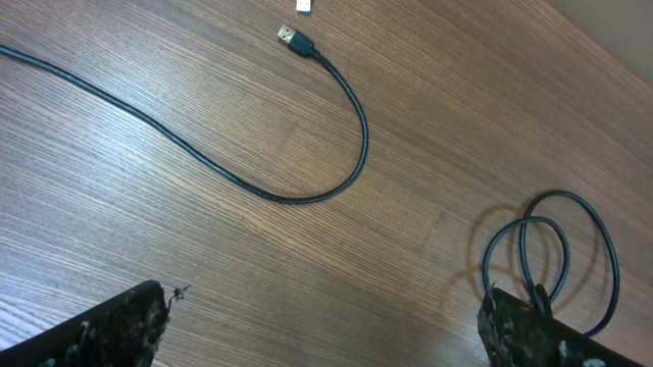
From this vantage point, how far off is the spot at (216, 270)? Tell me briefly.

About 27.0 cm.

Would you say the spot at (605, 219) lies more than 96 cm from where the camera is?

no

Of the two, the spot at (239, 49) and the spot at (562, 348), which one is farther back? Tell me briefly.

The spot at (239, 49) is the more distant one.

